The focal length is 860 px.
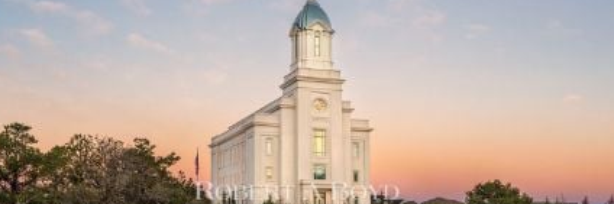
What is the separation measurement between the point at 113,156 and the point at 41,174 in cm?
338

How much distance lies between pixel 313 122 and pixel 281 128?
2939mm

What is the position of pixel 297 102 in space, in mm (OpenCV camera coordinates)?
(-851, 0, 77496)

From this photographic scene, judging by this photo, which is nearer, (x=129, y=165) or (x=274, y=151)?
(x=129, y=165)

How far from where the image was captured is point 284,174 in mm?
77011

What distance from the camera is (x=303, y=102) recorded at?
7756 centimetres

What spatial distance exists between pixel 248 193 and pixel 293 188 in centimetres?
480

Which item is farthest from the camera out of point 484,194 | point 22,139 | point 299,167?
point 299,167

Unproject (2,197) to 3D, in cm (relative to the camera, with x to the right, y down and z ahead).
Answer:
(-1331, 417, 3737)

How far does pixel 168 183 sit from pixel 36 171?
596cm

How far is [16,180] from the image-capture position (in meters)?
38.5

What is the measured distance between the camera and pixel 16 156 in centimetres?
3806

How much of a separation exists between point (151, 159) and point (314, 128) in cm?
3842

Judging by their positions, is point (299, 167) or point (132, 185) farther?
point (299, 167)

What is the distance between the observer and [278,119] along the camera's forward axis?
78.4m

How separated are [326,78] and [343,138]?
18.8 ft

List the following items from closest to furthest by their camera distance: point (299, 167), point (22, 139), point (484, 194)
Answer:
1. point (484, 194)
2. point (22, 139)
3. point (299, 167)

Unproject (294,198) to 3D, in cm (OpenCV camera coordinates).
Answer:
(-110, 865, 7659)

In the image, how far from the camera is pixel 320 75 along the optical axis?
7863 centimetres

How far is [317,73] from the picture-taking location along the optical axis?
259 feet

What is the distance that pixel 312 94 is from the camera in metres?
78.3

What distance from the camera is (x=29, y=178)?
38630 mm

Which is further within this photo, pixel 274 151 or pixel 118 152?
pixel 274 151
